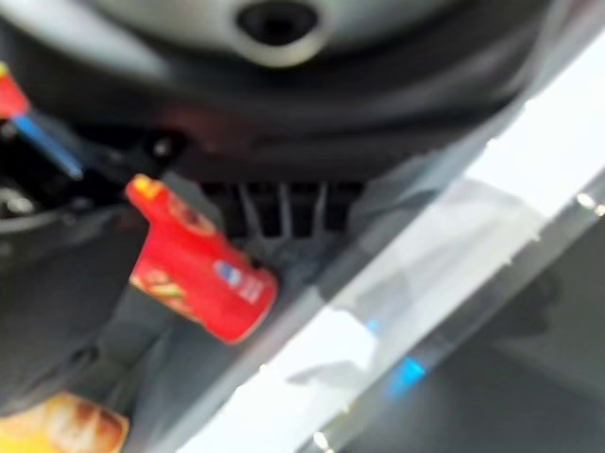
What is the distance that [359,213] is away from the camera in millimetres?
168

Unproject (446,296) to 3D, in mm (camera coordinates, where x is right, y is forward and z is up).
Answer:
(56, 109, -23)

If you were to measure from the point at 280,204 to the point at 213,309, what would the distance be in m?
0.122

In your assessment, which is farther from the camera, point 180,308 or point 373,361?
point 180,308

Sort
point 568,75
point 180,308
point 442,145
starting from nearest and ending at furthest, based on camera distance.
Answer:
point 442,145, point 568,75, point 180,308

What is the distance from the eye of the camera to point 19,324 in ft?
0.220

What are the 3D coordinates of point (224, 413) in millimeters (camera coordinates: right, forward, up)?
(-37, 140, -87)

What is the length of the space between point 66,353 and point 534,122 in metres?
0.173

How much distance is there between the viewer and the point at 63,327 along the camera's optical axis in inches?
3.10

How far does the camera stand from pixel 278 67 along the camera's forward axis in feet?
0.144

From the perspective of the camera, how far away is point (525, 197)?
102 mm

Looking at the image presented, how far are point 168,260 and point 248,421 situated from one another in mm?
105

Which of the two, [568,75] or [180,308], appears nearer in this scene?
[568,75]

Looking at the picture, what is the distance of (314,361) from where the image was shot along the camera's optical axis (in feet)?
0.402

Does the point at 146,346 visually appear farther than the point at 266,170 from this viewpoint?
Yes

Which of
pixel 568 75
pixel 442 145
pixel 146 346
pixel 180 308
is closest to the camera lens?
pixel 442 145

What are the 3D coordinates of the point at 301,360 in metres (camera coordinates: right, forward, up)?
(0.000, 0.126, -0.055)

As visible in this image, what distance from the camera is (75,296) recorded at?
76 millimetres

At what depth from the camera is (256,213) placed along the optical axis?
0.348 feet

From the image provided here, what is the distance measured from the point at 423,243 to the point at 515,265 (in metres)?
0.036

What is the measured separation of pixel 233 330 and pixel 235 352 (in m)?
0.017

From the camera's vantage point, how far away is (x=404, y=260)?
0.376ft

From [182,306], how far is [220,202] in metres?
0.123
